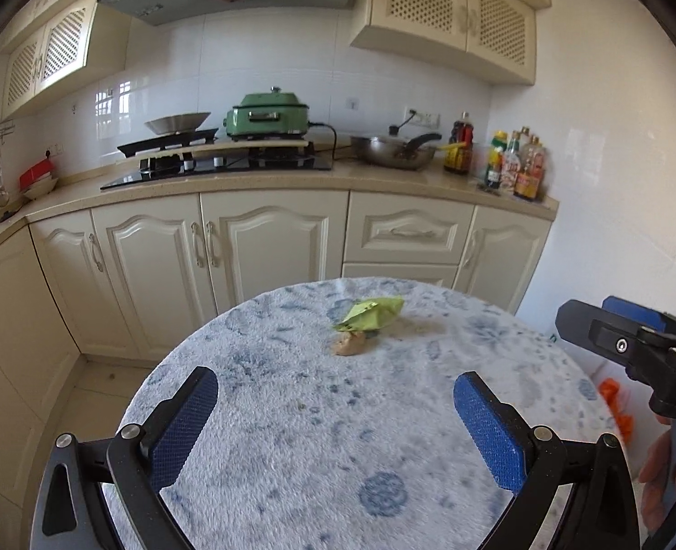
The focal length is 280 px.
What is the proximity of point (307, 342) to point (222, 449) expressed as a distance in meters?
0.151

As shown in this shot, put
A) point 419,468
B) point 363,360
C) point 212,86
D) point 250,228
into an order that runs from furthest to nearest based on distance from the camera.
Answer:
point 212,86, point 250,228, point 363,360, point 419,468

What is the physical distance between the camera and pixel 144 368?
3.228 feet

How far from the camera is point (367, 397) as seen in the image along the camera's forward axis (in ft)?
0.823

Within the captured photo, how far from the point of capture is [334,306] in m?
0.370

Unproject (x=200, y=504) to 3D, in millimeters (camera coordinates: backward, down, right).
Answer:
(-141, 169, -103)

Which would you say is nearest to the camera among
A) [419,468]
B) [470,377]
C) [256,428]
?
[470,377]

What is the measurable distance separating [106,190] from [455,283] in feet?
3.934

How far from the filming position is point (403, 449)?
202 millimetres

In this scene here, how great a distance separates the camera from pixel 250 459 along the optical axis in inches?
7.25

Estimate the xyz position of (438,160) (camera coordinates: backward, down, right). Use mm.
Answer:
(-1176, -528, 458)

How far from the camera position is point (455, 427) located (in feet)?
0.723

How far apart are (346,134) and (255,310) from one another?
1054 millimetres

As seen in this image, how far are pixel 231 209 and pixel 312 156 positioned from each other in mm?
391

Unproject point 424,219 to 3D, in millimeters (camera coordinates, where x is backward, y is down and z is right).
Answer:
(-799, -163, 252)

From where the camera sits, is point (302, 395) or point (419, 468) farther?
point (302, 395)

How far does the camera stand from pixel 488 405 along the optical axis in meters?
0.080

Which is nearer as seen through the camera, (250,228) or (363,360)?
(363,360)

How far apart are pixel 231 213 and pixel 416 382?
0.634 meters

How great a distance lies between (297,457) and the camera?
192mm

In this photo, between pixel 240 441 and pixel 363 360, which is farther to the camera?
pixel 363 360

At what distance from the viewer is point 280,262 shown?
807 mm

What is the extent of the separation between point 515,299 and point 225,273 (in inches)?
44.11
